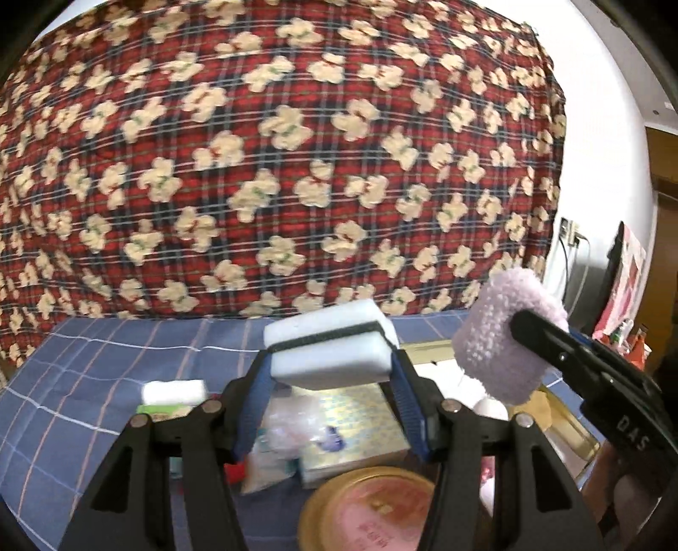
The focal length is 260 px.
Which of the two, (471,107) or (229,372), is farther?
(471,107)

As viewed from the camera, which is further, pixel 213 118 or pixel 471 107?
pixel 471 107

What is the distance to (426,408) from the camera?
0.247 ft

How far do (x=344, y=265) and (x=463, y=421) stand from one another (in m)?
0.404

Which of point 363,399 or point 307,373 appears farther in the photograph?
point 363,399

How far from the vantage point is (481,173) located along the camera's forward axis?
45.1 cm

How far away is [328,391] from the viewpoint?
0.245 metres

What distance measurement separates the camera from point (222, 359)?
13.73 inches

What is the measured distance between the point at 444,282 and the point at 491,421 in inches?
20.31

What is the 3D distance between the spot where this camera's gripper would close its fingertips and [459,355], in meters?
0.081

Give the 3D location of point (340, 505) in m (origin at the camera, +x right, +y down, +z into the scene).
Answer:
(0.006, 0.151, 0.134)

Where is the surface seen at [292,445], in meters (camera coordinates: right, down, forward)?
(-0.031, 0.124, 0.179)

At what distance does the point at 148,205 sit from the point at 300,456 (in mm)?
400

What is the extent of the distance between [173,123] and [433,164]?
0.453 metres

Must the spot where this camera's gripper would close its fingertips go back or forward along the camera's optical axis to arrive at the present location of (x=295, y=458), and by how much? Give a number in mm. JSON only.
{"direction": "forward", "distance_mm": 51}

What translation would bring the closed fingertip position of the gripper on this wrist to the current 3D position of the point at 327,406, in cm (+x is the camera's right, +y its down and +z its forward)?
(-0.4, 7.5, 9.6)

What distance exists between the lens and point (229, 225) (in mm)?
373

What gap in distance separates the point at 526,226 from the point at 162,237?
82.0 centimetres

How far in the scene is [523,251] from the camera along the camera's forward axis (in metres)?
0.565

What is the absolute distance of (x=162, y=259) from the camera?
0.363 metres

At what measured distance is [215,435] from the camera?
0.066 meters

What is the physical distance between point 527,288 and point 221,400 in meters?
0.158

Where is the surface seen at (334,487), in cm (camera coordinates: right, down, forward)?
(0.2, 14.9, 15.4)

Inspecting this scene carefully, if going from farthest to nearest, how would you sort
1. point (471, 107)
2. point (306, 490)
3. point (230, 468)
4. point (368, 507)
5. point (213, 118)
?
point (471, 107) > point (213, 118) > point (306, 490) > point (230, 468) > point (368, 507)

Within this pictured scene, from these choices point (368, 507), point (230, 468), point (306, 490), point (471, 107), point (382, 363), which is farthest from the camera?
point (471, 107)

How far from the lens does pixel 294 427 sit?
18.9 centimetres

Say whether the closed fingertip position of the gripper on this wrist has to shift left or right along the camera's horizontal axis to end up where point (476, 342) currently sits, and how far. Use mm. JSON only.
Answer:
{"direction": "right", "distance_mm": 85}
